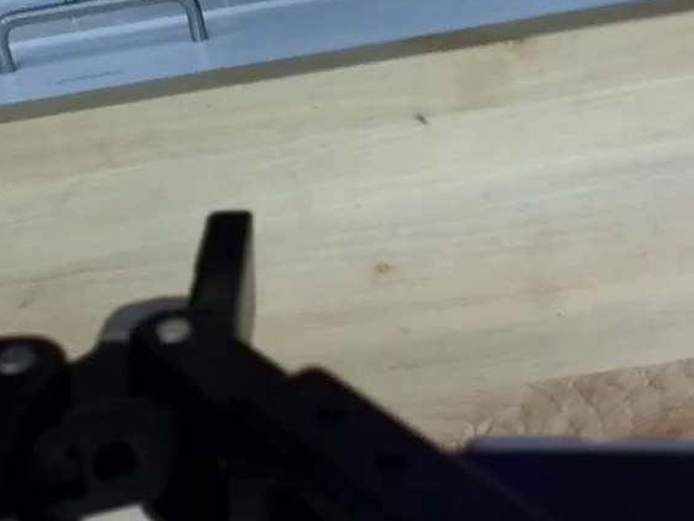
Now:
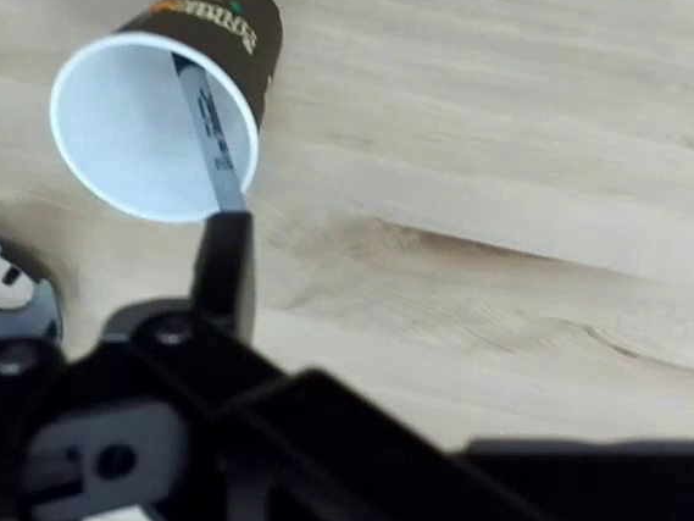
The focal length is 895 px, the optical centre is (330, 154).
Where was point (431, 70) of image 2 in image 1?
hidden
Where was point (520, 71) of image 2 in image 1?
hidden
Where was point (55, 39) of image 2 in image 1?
out of view
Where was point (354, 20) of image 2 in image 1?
out of view
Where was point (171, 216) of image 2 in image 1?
out of view
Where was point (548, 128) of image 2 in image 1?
hidden
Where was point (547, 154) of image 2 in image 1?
out of view
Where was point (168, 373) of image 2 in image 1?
on the gripper
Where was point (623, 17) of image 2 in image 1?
hidden
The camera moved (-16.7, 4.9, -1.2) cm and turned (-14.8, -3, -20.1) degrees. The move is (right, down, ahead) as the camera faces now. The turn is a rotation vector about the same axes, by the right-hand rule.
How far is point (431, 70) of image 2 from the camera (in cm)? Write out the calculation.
Match in image 1: hidden, so can't triangulate
Estimated depth ≈ 44.7 cm
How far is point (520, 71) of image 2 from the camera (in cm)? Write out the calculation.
Match in image 1: hidden, so can't triangulate
Estimated depth ≈ 43.9 cm
